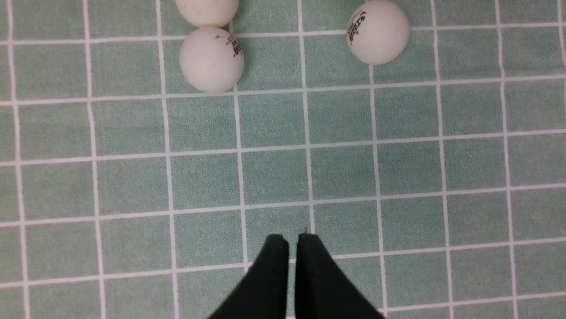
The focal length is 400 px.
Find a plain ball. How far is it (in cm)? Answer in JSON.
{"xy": [205, 16], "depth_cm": 24.5}
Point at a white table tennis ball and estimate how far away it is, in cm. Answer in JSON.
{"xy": [378, 31], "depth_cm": 24.5}
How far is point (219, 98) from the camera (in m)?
0.27
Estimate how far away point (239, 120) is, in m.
0.27
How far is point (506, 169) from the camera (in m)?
0.29
